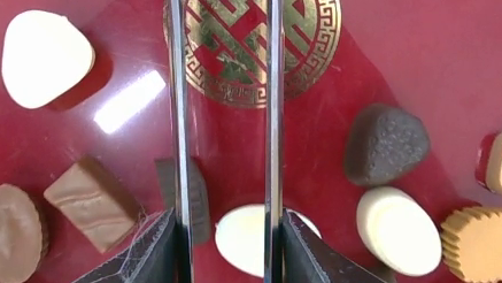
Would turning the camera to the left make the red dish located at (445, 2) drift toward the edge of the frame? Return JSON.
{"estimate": "yes"}
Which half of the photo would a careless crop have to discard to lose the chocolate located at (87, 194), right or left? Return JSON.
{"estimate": "left"}
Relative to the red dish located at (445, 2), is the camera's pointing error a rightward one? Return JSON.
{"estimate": "no"}
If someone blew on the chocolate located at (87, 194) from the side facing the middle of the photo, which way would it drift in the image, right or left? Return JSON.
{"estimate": "left"}
